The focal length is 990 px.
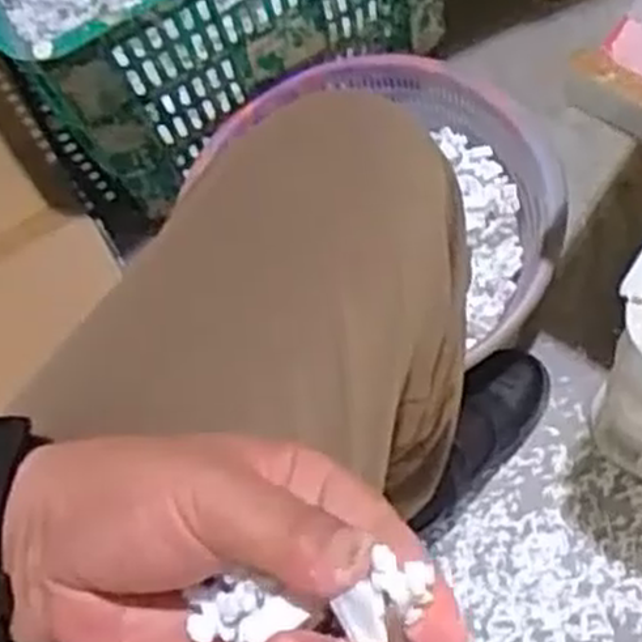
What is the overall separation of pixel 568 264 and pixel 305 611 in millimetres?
723

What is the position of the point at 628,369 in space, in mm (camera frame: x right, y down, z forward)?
(227, 36, 718)

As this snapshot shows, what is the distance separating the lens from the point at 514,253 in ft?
3.09

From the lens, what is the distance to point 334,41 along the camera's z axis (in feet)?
3.22

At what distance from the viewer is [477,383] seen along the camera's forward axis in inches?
34.88

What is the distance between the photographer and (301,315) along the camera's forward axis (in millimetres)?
517

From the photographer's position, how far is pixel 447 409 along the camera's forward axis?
640mm

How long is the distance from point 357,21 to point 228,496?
0.78m

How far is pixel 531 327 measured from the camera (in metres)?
0.94

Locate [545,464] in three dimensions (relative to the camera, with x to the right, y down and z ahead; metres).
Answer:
(0.207, 0.130, 0.908)

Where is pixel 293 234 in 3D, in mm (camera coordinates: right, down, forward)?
(-13, -44, 498)

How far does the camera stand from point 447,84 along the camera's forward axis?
0.93 m

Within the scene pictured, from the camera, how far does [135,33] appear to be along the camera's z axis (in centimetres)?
79.9

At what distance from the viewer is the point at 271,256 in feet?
1.66
